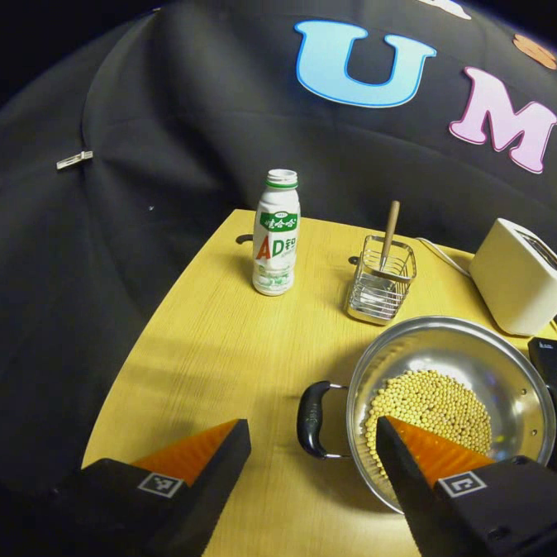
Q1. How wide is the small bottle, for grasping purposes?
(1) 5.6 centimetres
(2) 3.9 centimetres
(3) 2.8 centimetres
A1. 1

